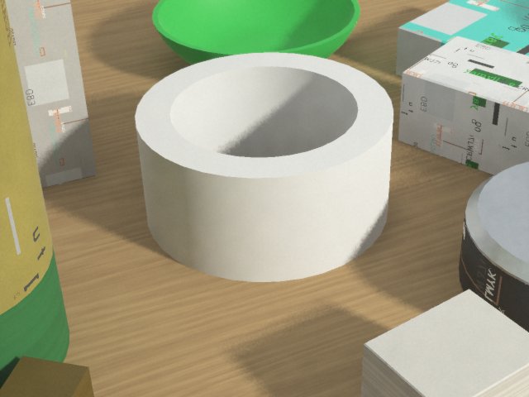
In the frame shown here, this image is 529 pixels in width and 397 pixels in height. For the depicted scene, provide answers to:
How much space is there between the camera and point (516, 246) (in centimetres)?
31.7

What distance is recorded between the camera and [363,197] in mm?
357

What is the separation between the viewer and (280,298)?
0.352m

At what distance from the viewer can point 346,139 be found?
35.4cm

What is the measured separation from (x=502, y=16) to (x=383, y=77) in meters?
0.069

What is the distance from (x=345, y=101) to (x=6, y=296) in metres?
0.171

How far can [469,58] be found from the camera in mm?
432

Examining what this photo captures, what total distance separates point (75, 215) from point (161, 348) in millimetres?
95

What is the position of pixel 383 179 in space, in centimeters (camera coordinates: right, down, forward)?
(4.7, -0.7, 36.8)

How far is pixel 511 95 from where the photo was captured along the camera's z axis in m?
0.401

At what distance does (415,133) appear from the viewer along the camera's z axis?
1.427 feet

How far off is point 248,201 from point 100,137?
0.465 feet

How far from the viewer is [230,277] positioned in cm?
36.1

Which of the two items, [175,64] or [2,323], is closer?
[2,323]

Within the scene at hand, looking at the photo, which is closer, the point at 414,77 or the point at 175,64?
the point at 414,77

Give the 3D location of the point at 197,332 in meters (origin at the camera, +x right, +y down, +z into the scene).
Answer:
(-0.024, 0.049, 0.338)

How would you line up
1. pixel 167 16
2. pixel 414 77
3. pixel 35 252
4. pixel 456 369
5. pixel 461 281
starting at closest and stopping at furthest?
pixel 456 369, pixel 35 252, pixel 461 281, pixel 414 77, pixel 167 16

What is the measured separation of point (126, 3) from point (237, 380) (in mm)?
345

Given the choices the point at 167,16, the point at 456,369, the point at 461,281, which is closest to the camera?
the point at 456,369

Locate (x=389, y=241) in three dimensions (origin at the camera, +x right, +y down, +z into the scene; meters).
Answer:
(0.051, 0.018, 0.379)

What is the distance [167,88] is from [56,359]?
5.08 inches

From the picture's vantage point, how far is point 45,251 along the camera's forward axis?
0.303m
